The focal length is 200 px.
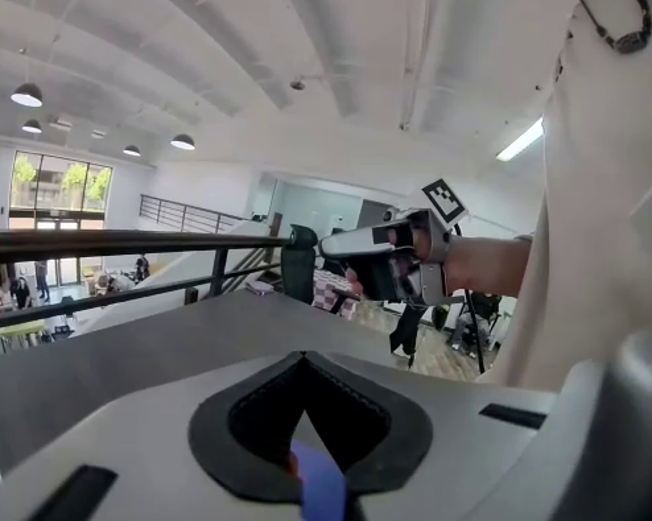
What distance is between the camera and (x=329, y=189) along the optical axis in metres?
4.978

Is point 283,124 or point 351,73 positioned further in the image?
point 283,124

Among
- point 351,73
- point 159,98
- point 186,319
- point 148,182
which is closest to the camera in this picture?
point 186,319

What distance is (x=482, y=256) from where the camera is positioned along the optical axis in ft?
0.702

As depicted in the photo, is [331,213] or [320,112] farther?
[331,213]

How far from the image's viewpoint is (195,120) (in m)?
3.909

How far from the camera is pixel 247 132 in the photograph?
3.928 metres

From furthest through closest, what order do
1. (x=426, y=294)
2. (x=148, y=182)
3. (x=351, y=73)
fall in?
(x=148, y=182)
(x=351, y=73)
(x=426, y=294)

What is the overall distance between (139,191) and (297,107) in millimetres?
5599

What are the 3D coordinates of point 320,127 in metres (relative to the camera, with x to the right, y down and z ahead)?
(-0.070, -2.714, 3.590)

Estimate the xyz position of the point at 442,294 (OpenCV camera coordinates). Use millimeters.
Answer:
(134, 39, 213)

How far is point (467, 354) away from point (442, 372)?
3.103 ft

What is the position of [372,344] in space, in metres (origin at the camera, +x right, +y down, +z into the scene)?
(0.196, 0.346, 0.784)

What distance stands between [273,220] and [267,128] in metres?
2.179

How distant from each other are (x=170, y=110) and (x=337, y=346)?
5.857 meters

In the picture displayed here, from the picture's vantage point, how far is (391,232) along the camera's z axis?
209 mm

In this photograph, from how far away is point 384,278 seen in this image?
240mm

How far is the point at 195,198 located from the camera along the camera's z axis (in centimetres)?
450.8

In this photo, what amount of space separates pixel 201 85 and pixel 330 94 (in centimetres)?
263.4

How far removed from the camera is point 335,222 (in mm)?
5146

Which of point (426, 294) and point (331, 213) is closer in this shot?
point (426, 294)

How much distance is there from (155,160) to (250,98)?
4239mm

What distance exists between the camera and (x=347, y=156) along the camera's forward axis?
139.95 inches
